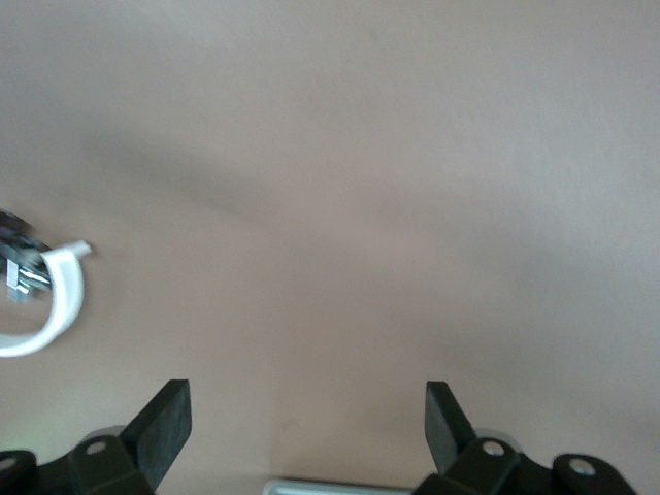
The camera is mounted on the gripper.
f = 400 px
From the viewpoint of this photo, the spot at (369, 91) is three hundred fourteen millimetres away.
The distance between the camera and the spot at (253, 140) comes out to three hundred twenty-nine millimetres.
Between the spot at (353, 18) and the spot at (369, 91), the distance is fifty-three millimetres.
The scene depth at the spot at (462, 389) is four hundred twelve millimetres.
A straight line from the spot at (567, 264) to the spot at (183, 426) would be three hundred forty-nine millimetres long.
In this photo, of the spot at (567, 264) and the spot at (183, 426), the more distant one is the spot at (567, 264).
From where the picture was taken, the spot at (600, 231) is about three hundred fifty millimetres away.
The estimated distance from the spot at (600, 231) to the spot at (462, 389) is two hundred millimetres.
